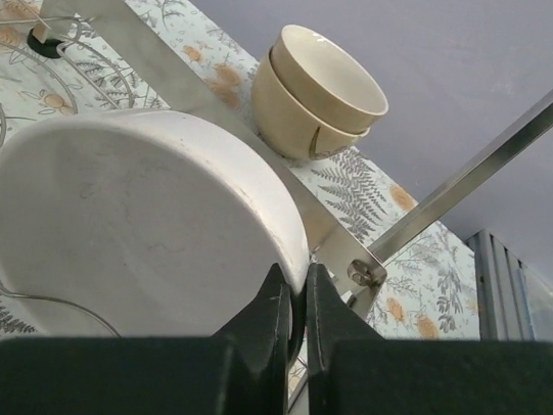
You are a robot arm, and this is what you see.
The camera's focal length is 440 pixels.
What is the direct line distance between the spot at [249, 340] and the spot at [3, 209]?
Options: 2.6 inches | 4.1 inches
4.1 inches
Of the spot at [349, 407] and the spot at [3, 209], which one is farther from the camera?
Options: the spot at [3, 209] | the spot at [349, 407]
the spot at [3, 209]
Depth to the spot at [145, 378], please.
1.3 inches
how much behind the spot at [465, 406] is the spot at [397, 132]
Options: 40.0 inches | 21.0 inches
21.0 inches
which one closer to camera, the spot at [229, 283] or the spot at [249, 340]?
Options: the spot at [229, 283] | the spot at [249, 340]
the spot at [249, 340]
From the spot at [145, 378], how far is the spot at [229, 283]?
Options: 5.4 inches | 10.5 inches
5.4 inches
